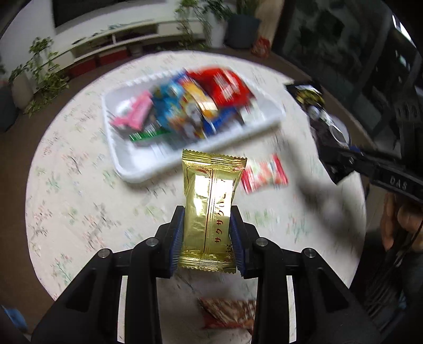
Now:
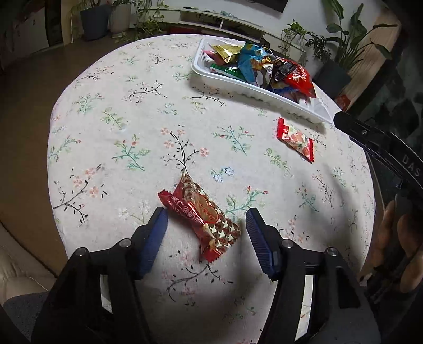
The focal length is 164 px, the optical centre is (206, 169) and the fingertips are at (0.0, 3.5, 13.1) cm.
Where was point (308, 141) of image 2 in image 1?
[275, 164]
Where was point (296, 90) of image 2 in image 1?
[234, 107]
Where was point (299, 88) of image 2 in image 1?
[236, 103]
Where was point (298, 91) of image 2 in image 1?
[237, 106]
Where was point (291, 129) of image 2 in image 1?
[254, 169]
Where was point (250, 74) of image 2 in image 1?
[177, 134]
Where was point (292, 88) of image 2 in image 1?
[230, 108]
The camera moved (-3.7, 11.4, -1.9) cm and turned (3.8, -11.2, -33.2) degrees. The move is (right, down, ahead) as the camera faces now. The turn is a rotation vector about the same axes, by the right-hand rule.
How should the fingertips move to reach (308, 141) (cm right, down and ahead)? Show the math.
In image 1: (275, 164)
Lens distortion: too large to triangulate
Estimated depth ≈ 21.1 cm
Right of the camera ≈ 15.6 cm
Down from the camera ≈ -4.2 cm
From the fingertips = (right, down, depth) - fingertips = (15.6, -4.2, 21.1) - (0.0, 3.5, 13.1) = (15.6, -7.7, 8.0) cm
If I closed now, would that point be between the fingertips? no
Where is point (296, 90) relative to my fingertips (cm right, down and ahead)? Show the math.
In image 1: (234, 107)
Lens distortion: too large to triangulate
Estimated depth ≈ 23.7 cm
Right of the camera ≈ 16.2 cm
Down from the camera ≈ -14.2 cm
From the fingertips = (right, down, depth) - fingertips = (16.2, -14.2, 23.7) - (0.0, 3.5, 13.1) = (16.2, -17.7, 10.6) cm
If I closed now, would that point be between the fingertips? no
